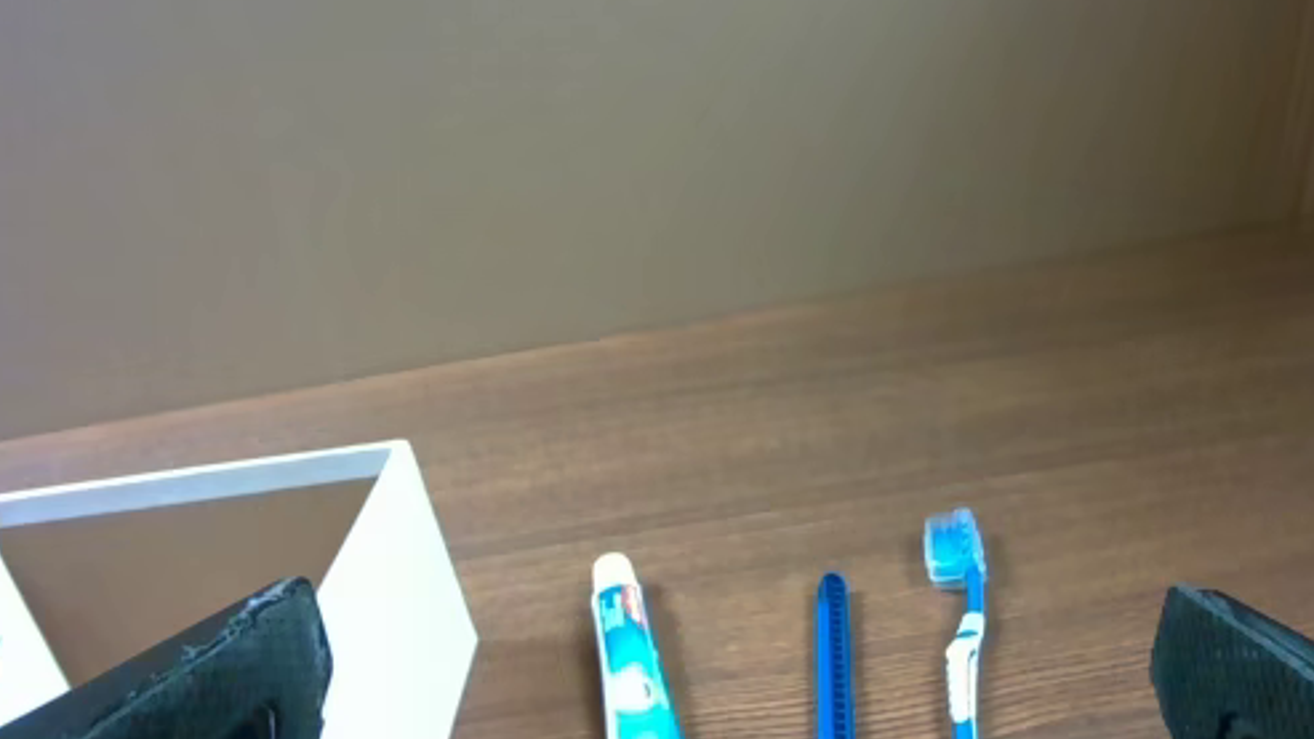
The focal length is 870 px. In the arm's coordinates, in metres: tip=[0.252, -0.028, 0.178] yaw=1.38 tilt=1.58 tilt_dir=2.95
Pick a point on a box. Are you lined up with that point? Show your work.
Box: pixel (134, 550)
Where the gripper would land if lowered vertically: below the image
Offset right in the image: about -0.255 m
Offset up in the image: about 0.185 m
Image right, in the arm's axes = (cos(yaw), sin(yaw)) = (cos(1.38), sin(1.38)) = (0.190, 0.982)
Image up, in the arm's axes = (-sin(yaw), cos(yaw)) = (-0.982, 0.190)
Move = offset right * image right + offset up * image up = -0.255 * (0.190, 0.982) + 0.185 * (-0.982, 0.190) = (-0.230, -0.215) m
New position = tip + move = (0.252, -0.028) + (-0.230, -0.215) = (0.022, -0.243) m
Length of the move = sqrt((-0.230)^2 + (-0.215)^2) = 0.315 m
Lined up (within 0.02 m)? 0.315 >= 0.02, so no
